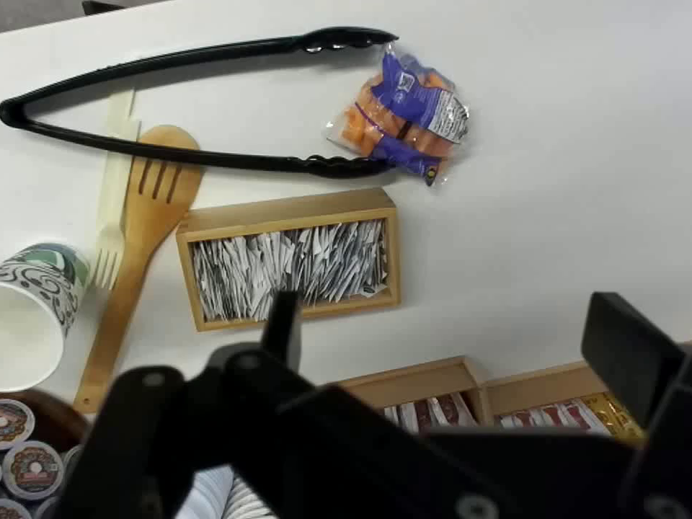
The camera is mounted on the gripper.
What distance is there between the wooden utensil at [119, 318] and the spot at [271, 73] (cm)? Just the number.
26.6

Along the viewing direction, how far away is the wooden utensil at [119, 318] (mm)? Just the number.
497

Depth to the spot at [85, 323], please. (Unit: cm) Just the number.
49.5

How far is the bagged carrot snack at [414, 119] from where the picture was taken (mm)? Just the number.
435

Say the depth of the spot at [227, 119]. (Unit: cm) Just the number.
44.2

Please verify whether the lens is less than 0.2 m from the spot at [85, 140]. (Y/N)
N.

